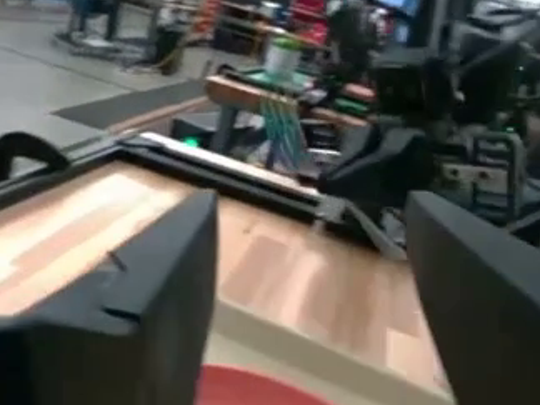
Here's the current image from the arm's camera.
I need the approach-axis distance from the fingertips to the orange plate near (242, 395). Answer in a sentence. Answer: Along where the gripper points, the separation between its tips and the orange plate near (242, 395) is 17 cm.
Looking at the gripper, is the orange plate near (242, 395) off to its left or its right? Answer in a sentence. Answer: Relative to the end effector, the orange plate near (242, 395) falls on the left.
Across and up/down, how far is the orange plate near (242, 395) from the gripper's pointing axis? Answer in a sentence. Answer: The in-plane displacement from the gripper axis to the orange plate near (242, 395) amounts to 3 cm to the left and 23 cm down.
